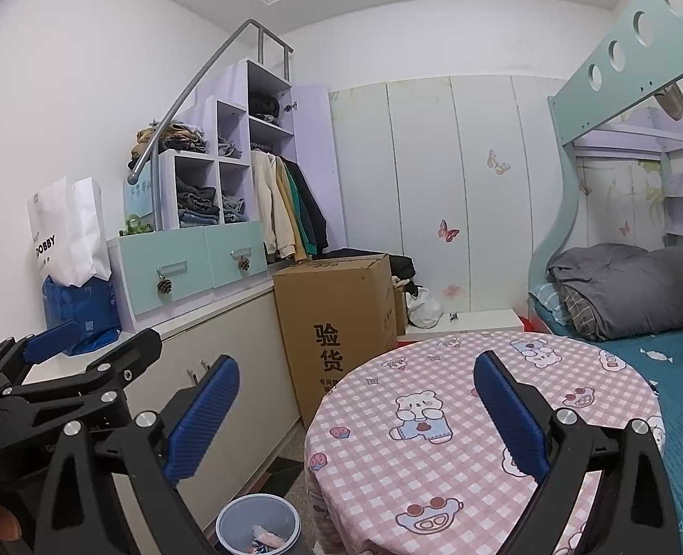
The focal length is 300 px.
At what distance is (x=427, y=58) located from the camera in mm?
1472

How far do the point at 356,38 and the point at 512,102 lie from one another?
1.123m

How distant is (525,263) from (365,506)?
67.24 inches

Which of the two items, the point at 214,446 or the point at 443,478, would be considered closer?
the point at 443,478

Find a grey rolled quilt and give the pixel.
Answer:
[633,290]

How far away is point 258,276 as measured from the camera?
1.362 m

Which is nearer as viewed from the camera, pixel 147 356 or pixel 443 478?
pixel 147 356

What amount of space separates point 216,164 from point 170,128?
0.270 metres

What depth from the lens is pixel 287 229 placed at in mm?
1420

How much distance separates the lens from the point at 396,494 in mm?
262

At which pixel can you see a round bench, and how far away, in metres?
[453, 410], 0.400 metres

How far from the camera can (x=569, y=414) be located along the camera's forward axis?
0.200 feet

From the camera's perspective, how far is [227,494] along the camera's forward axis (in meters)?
0.846

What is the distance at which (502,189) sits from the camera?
150.9cm

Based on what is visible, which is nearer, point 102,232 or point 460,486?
point 460,486

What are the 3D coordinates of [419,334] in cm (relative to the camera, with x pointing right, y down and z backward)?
(40.7, 30.0, -151.9)

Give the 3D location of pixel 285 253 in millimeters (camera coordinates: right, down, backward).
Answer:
(-270, -114, -1424)

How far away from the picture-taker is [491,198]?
5.059 feet

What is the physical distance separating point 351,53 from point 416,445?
7.054 ft
